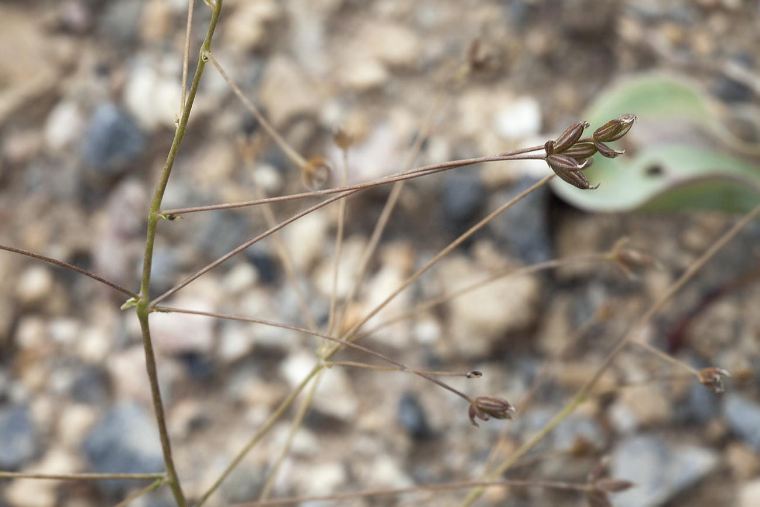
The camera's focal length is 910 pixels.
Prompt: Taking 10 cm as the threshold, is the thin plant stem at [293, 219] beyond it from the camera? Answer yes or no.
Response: no

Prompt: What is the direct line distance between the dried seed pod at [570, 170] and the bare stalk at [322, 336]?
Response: about 2.2 cm

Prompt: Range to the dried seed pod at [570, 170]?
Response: about 6.1 cm

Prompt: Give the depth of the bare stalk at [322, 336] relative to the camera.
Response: about 6.8 cm

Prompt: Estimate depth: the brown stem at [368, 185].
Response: about 6.0 cm

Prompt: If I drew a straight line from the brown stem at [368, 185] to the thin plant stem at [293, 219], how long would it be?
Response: about 0.6 cm

